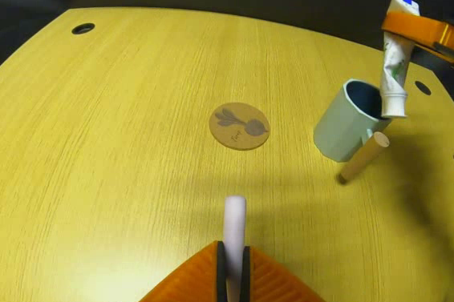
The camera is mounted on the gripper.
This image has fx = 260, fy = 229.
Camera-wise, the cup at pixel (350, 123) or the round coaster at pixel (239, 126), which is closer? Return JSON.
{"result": "cup"}
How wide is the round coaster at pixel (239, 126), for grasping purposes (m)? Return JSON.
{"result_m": 0.089}
